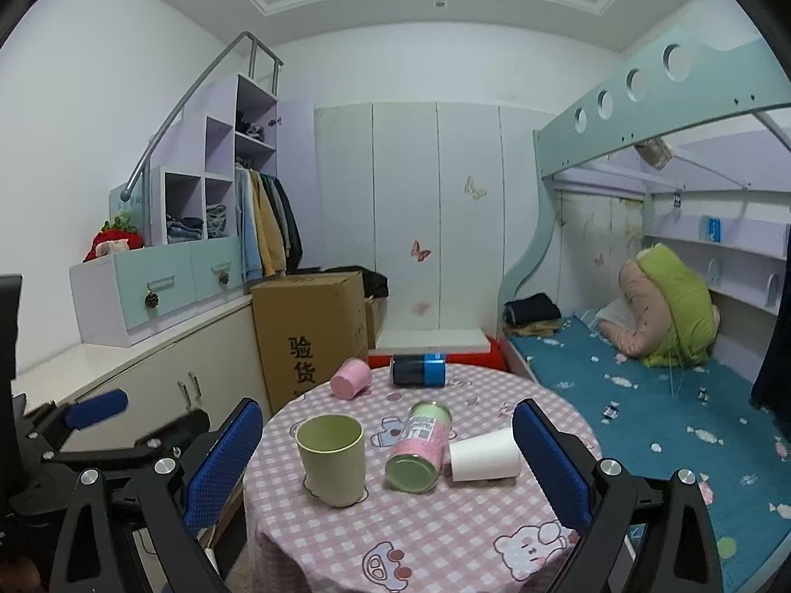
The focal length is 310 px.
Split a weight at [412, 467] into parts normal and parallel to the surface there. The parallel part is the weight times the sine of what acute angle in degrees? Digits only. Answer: 86
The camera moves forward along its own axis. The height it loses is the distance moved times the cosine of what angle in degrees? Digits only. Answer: 79
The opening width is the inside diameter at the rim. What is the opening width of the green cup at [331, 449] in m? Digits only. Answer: 0.072
